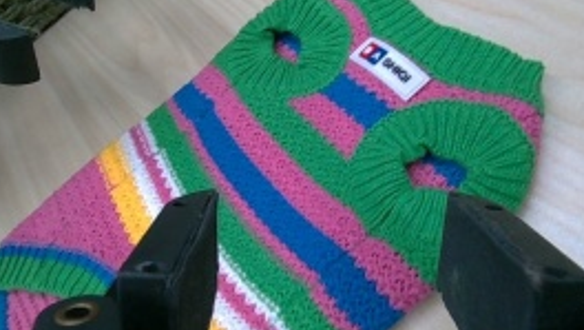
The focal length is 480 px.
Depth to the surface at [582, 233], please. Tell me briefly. The surface at [582, 233] sits 160 millimetres from the camera.
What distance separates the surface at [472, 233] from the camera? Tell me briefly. The distance between the lens and the surface at [472, 233] is 89 millimetres.
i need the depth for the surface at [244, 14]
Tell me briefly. In camera coordinates, the surface at [244, 14] has a depth of 278 millimetres.
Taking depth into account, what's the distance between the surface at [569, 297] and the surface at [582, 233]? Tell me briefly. distance from the surface at [569, 297] to the surface at [582, 233] is roughly 108 millimetres
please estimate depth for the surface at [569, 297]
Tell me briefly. Seen from the camera, the surface at [569, 297] lies at a depth of 68 millimetres.
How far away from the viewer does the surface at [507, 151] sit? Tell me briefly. The depth of the surface at [507, 151] is 166 millimetres.
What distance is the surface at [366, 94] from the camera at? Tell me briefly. From where the picture was taken, the surface at [366, 94] is about 209 millimetres away.
